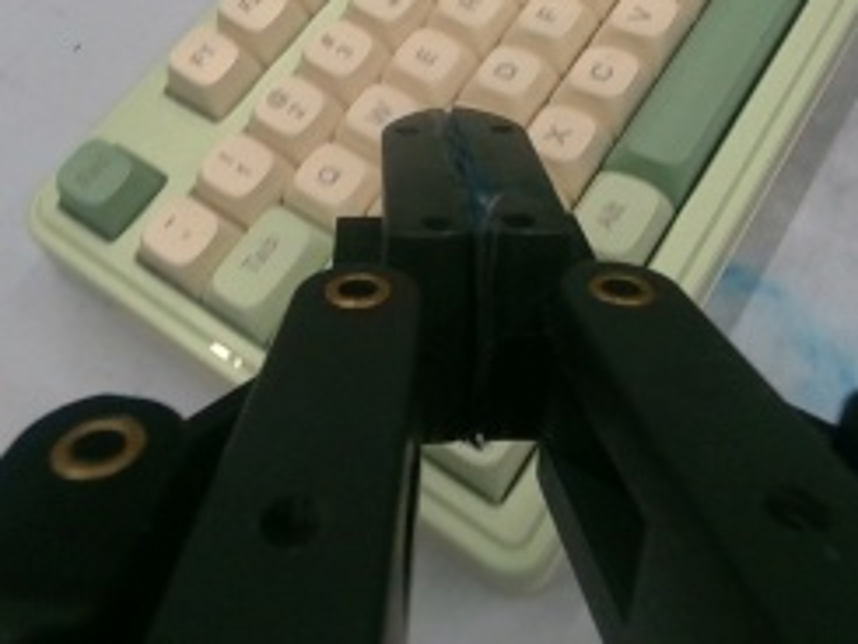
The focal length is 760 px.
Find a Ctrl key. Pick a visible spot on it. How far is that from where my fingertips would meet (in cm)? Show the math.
Where the fingertips would meet: at (440, 192), depth ≈ 10.8 cm
Ctrl key: at (110, 183), depth ≈ 17.0 cm
Ahead = object depth - fingertip depth = 17.0 - 10.8 = 6.2 cm
Right of the fingertips ≈ -7.1 cm
Down from the fingertips ≈ -0.5 cm
Total distance = √(ahead² + right² + down²) = √(6.2² + (-7.1)² + (-0.5)²) = 9.4 cm
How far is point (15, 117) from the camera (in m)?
0.240
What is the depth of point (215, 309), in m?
0.160
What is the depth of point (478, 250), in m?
0.087
